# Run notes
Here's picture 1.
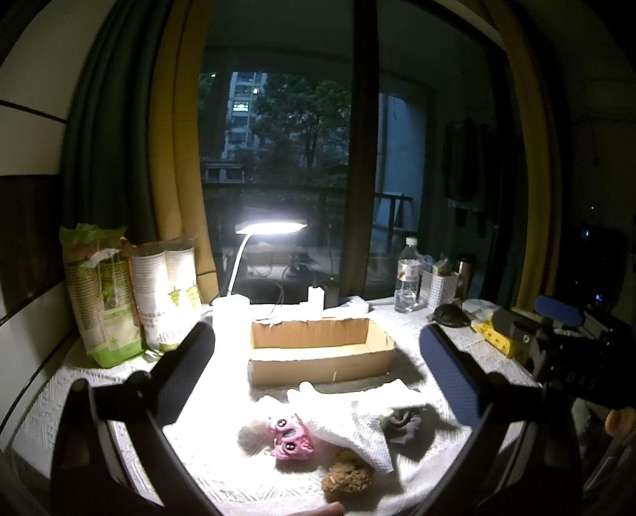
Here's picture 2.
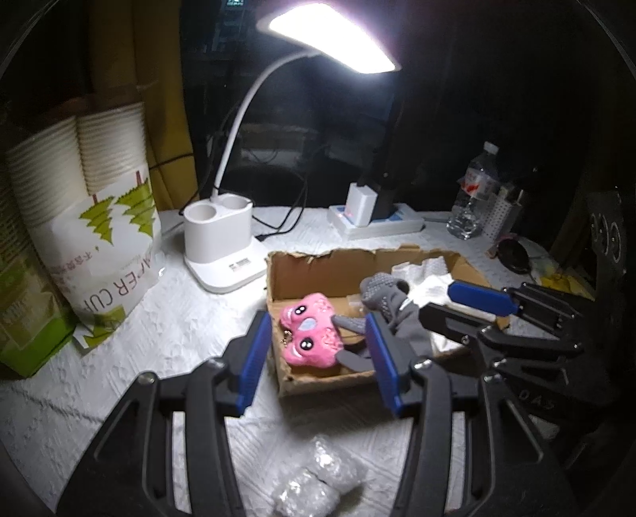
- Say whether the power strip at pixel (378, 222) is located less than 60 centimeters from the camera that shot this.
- Yes
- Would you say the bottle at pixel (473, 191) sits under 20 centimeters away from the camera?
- No
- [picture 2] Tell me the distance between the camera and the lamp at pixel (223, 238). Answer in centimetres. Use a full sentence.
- From where the picture was taken, the lamp at pixel (223, 238) is about 27.9 centimeters away.
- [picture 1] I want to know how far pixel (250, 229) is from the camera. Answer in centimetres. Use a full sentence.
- The camera depth at pixel (250, 229) is 38.7 centimeters.
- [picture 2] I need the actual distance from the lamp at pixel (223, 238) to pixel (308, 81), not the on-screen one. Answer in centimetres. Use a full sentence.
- As the crow flies, the lamp at pixel (223, 238) to pixel (308, 81) is 27.2 centimeters.
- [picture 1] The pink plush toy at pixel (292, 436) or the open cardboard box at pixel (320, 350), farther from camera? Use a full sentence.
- Of the pink plush toy at pixel (292, 436) and the open cardboard box at pixel (320, 350), the more distant from the viewpoint is the open cardboard box.
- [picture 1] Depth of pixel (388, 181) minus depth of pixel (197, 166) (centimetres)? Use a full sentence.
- The depth of pixel (388, 181) exceeds that of pixel (197, 166) by 31.5 centimeters.
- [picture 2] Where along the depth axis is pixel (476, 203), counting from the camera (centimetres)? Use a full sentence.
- The range from the camera to pixel (476, 203) is 42.6 centimeters.
